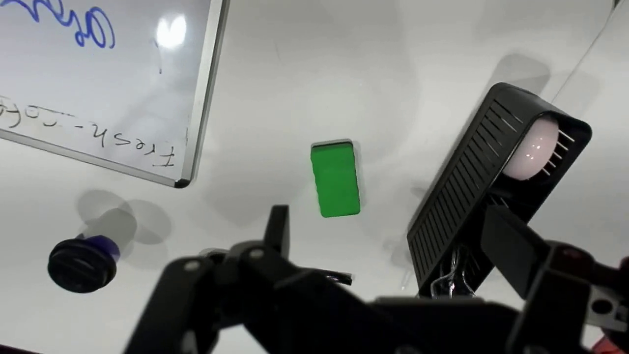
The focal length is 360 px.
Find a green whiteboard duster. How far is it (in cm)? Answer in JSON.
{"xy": [332, 160], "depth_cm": 46.0}
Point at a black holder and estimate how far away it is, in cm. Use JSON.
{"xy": [472, 187], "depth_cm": 39.5}
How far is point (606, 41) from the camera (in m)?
0.40
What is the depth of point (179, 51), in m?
0.41
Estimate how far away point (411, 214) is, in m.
0.52
